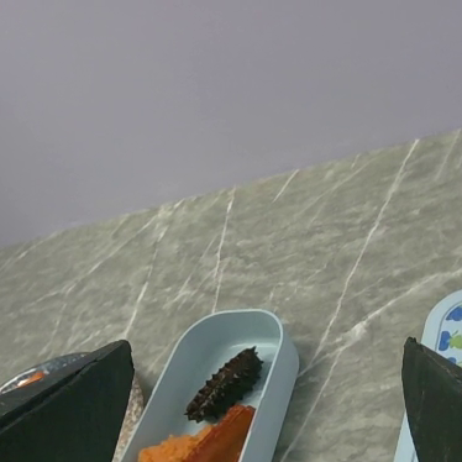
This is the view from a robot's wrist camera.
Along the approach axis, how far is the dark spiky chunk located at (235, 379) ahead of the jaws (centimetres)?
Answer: Approx. 10.8cm.
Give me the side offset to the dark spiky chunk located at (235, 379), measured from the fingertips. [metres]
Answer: Roughly 0.031m left for the dark spiky chunk located at (235, 379).
